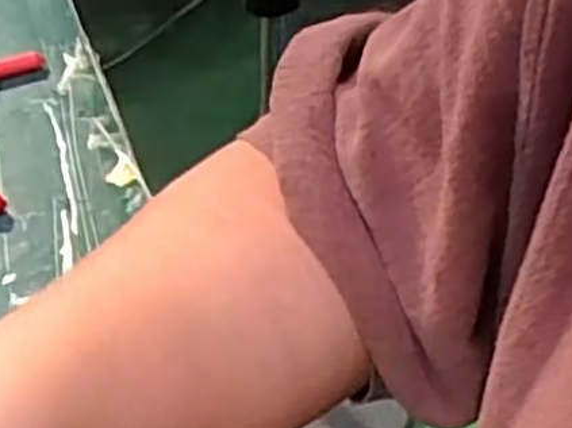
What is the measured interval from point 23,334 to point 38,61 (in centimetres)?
24.5

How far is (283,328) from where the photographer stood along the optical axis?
280 millimetres

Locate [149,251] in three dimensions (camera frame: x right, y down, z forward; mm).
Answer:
(-41, 11, 282)

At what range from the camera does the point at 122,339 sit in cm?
24.9

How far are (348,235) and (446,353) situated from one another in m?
0.047

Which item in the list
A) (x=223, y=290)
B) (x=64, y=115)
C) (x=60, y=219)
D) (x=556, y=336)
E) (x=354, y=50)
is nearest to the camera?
(x=556, y=336)

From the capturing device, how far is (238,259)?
0.926 ft

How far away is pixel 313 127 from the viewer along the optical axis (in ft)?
1.012

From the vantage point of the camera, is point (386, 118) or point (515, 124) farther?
point (386, 118)

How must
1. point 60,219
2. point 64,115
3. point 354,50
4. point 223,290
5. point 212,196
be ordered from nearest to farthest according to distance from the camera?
1. point 223,290
2. point 212,196
3. point 354,50
4. point 60,219
5. point 64,115

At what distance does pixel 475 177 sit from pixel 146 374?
0.101 m

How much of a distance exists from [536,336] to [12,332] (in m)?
0.132

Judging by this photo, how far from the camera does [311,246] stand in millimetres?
299

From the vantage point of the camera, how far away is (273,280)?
28.4 centimetres

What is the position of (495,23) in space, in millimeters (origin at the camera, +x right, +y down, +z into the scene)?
(51, -47, 239)

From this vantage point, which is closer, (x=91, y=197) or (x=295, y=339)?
(x=295, y=339)

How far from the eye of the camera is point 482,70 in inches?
9.53

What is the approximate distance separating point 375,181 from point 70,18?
266mm

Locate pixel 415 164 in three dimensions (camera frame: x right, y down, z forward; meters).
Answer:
(0.038, -0.015, 0.284)

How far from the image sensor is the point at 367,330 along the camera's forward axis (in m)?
0.302

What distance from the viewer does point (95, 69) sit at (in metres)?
0.468

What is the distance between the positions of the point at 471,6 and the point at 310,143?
0.072 meters

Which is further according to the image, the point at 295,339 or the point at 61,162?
the point at 61,162
